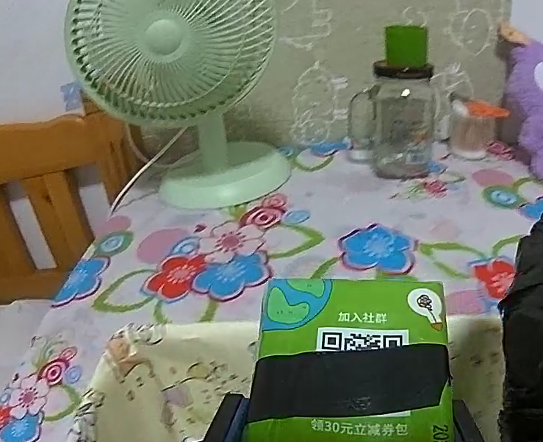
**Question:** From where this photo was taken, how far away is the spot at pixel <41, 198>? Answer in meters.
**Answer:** 0.728 m.

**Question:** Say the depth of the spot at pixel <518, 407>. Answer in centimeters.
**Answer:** 9.3 cm.

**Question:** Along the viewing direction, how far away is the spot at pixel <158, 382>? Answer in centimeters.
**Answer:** 22.7 cm.

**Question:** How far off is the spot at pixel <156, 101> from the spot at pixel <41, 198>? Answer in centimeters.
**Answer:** 41.3 cm.

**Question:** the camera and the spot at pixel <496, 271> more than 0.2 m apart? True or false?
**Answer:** True.

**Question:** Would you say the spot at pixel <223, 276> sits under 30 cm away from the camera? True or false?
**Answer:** False.

